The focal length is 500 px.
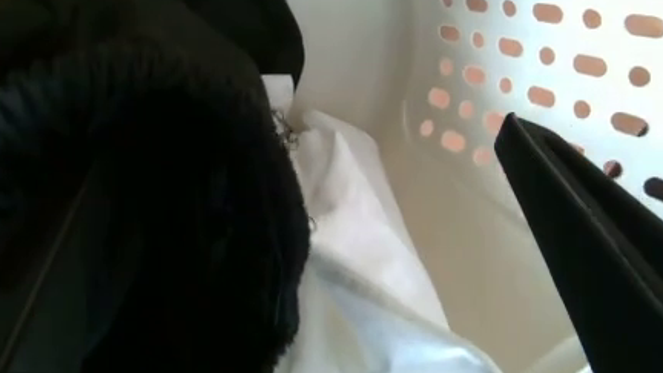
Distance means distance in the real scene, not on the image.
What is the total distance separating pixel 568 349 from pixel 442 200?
0.498 ft

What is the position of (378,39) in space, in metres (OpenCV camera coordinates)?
(0.045, -0.145, 0.487)

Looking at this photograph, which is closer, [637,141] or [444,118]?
[637,141]

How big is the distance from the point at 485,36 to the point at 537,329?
0.241 metres

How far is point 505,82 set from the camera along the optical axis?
43.7 cm

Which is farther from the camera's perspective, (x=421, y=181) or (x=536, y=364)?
(x=421, y=181)

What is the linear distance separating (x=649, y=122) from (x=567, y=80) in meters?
0.064

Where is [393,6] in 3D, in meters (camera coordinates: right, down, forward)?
(0.059, -0.172, 0.475)

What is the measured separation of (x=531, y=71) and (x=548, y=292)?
0.173m

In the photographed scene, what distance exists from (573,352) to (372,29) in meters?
0.314

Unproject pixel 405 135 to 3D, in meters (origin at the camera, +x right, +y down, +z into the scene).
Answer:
(0.073, -0.052, 0.508)

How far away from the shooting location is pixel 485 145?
0.449 metres

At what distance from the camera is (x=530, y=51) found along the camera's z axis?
413mm

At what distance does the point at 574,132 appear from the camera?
1.314 ft

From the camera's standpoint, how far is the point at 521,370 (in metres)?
0.351

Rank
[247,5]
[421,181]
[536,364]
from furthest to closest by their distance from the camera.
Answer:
[421,181]
[247,5]
[536,364]

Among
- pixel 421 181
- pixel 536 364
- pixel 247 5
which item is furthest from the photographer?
pixel 421 181

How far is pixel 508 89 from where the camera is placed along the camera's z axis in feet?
1.435

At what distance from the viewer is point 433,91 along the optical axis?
49.0 centimetres

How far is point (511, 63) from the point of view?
42.9 cm

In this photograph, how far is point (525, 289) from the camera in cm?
38.1

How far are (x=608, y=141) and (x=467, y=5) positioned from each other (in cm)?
16.3
